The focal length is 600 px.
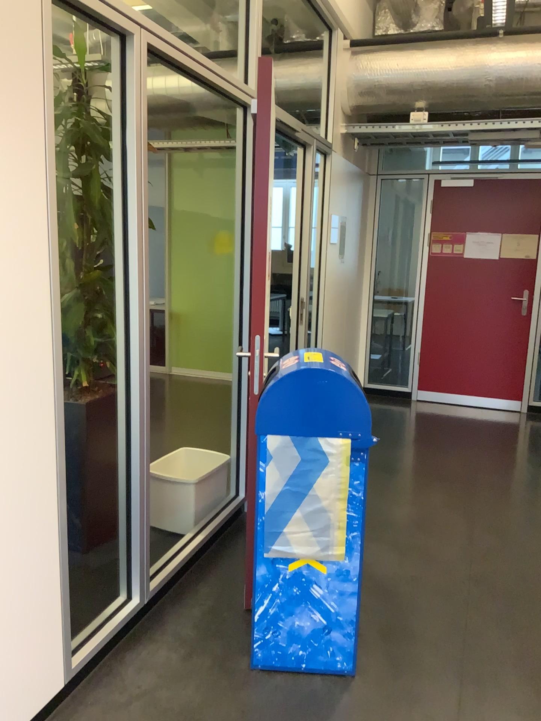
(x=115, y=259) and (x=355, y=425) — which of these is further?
(x=115, y=259)

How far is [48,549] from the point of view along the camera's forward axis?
174cm

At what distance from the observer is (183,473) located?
271 cm

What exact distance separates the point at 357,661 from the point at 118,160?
2.15 m

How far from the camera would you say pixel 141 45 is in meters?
2.00

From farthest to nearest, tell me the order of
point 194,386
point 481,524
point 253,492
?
point 481,524 > point 194,386 > point 253,492

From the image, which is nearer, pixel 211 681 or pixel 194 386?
pixel 211 681

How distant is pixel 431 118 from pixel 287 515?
3440 mm

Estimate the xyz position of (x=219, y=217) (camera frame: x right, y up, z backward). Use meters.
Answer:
(-0.25, 0.67, -2.99)

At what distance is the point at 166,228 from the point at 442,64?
253 cm

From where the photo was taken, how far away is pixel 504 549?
297cm

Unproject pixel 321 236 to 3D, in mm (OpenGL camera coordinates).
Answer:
(385, 862, -4465)

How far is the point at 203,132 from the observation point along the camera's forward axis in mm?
2891

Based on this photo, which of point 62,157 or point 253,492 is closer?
point 253,492

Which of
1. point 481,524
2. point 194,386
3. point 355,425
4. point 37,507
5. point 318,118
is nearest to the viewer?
point 37,507

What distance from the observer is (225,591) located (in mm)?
2531

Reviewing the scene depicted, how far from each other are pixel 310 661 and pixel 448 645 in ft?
1.85

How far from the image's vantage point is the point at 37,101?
59.8 inches

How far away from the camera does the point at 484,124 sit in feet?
13.9

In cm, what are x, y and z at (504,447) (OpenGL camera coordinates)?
(175, -71, -449)

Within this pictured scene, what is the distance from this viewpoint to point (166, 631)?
227cm

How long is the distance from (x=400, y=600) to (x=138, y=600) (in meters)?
1.08

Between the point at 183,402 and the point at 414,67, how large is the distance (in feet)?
9.62
